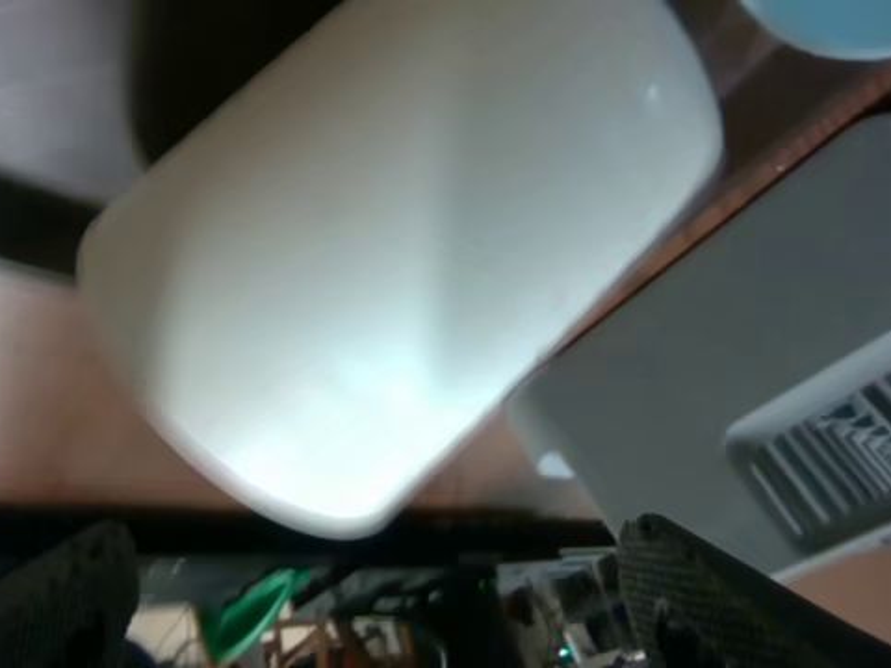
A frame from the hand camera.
Should the end effector go left or right so it's aligned with the light blue bowl at (x=841, y=28)? Use a full sentence.
To line up with the light blue bowl at (x=841, y=28), the gripper must shift right.
on the wrist cam picture how far up or down is the light blue bowl at (x=841, y=28) from where the fingers aim
Measure in cm. A rough figure will do. Use a full sentence.
In the gripper's frame, the light blue bowl at (x=841, y=28) sits relative to its pointing line, up or down, at 7cm up.
